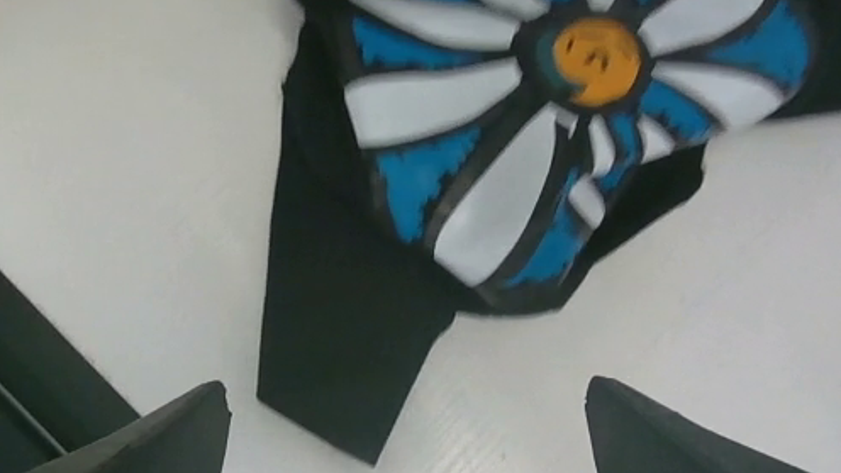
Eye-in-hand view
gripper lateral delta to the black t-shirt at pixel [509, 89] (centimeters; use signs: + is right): 4
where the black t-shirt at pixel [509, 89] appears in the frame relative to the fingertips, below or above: above
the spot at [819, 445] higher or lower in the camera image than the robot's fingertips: lower
